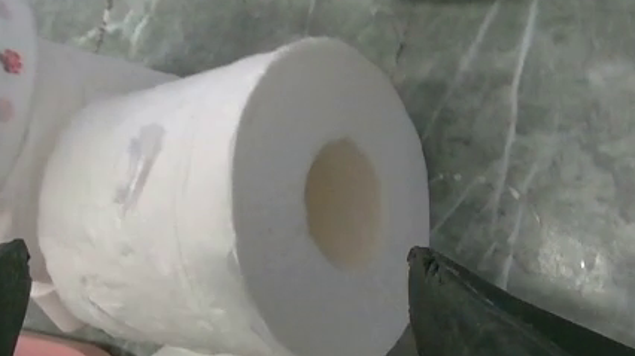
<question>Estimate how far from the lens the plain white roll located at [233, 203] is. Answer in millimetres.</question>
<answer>165 millimetres.</answer>
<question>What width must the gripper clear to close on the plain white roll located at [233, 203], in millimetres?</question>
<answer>89 millimetres.</answer>
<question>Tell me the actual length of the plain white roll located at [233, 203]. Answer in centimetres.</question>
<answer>14 centimetres.</answer>
